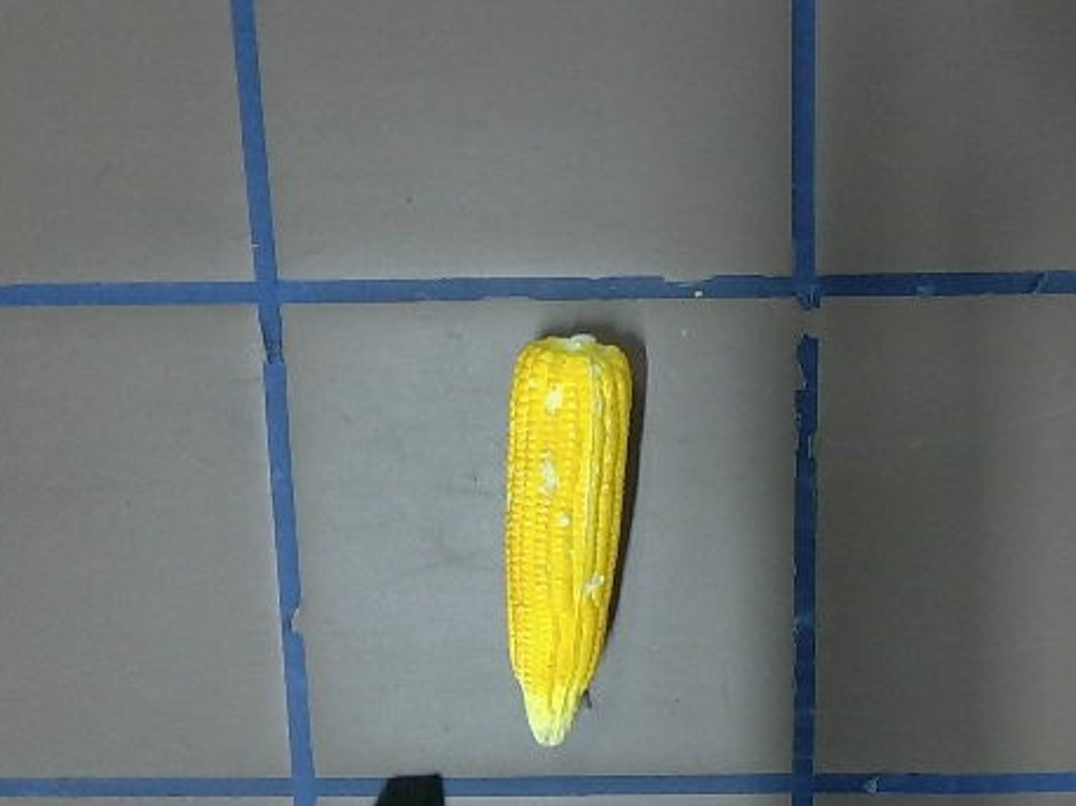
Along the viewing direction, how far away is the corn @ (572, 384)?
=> It's roughly 45.7 centimetres from the lens.
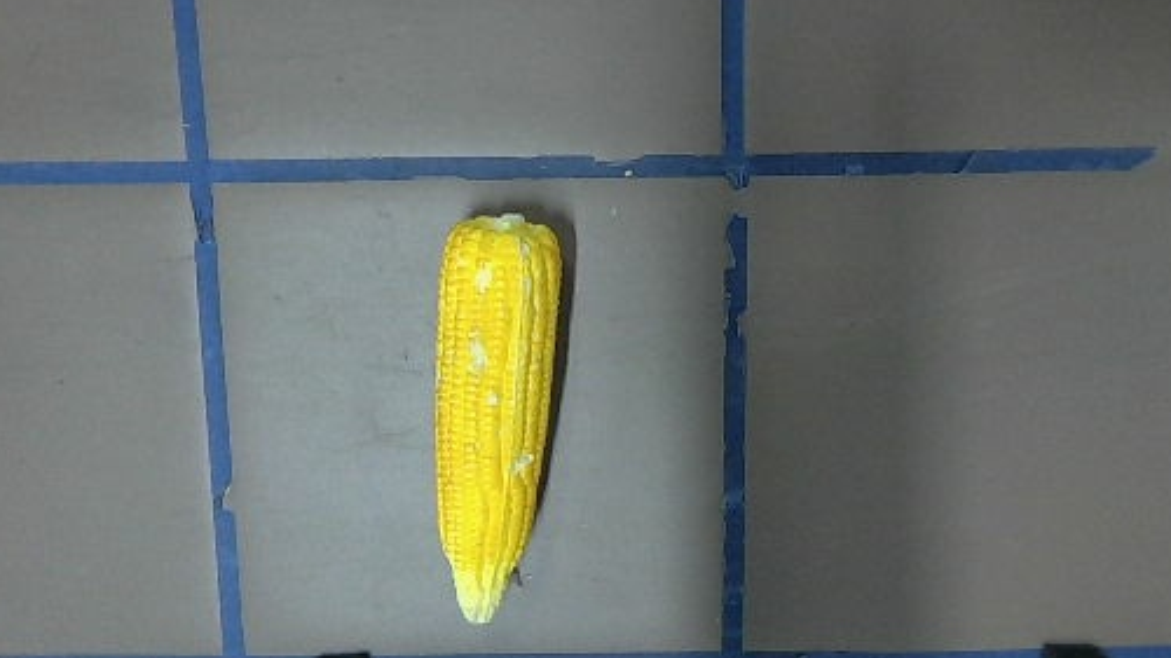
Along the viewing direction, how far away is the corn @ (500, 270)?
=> It's roughly 45.6 centimetres from the lens.
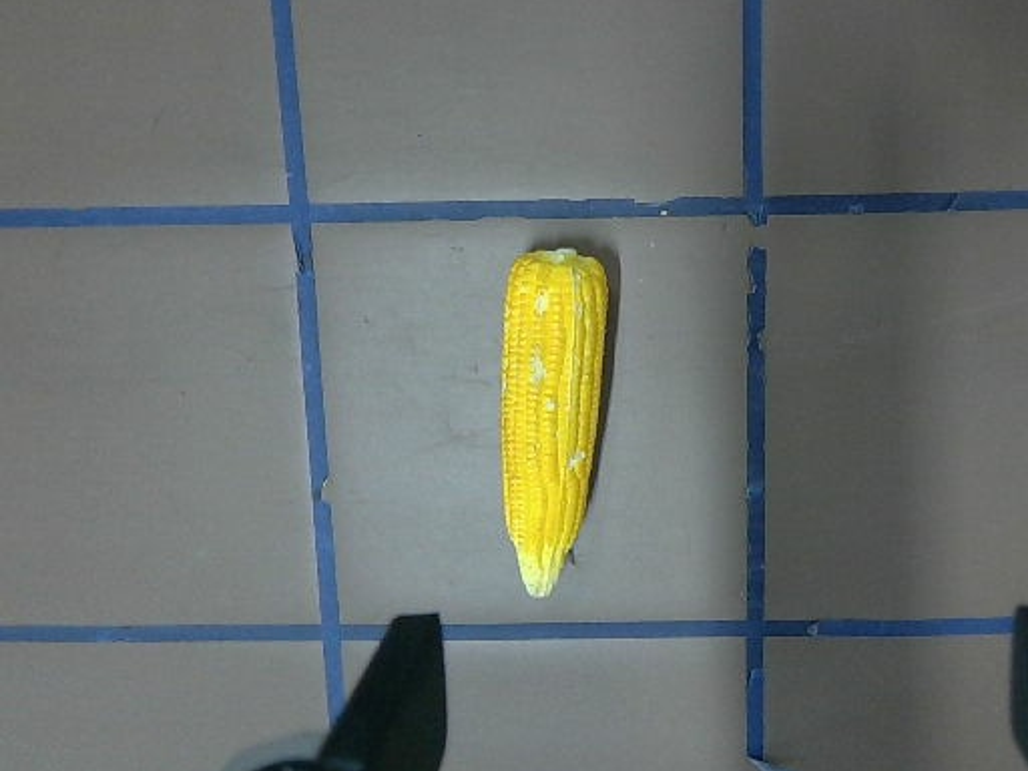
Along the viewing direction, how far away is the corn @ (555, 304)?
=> It's roughly 45.3 centimetres from the lens.
